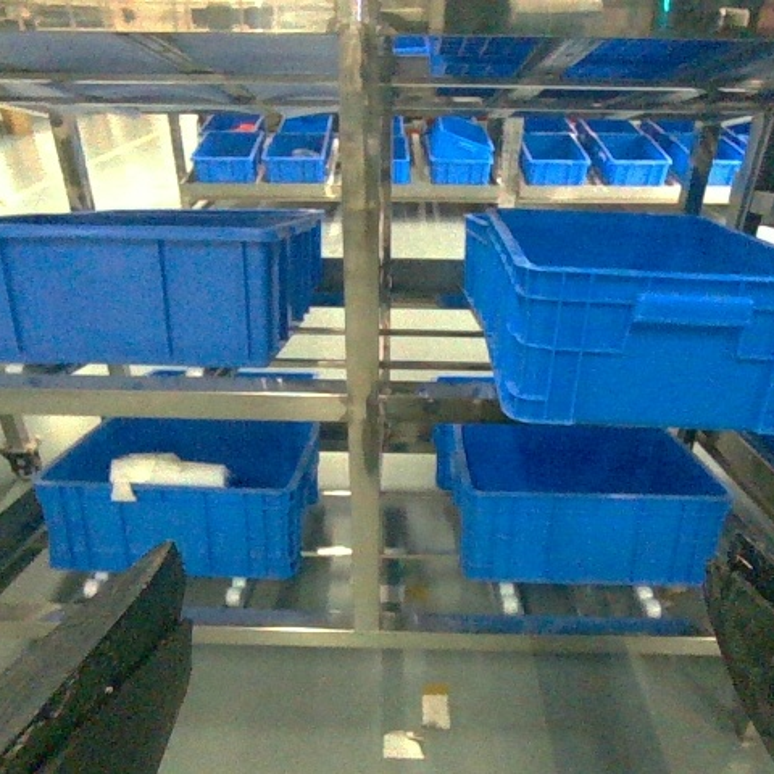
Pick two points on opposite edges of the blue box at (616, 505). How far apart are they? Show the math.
True size ≈ 42.1 cm
Edges: (455, 501), (727, 509)
Size in pixels = √((727 - 455)² + (509 - 501)²) = 272 px
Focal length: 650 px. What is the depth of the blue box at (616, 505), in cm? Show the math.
Depth = focal length × true size / size in pixels = 650 × 42.1 / 272 = 100.6 cm
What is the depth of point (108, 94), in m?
1.019
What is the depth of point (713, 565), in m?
0.109
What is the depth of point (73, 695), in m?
0.070
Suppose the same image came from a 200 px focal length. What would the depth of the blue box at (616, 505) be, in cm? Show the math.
Depth = focal length × true size / size in pixels = 200 × 42.1 / 272 = 31.0 cm
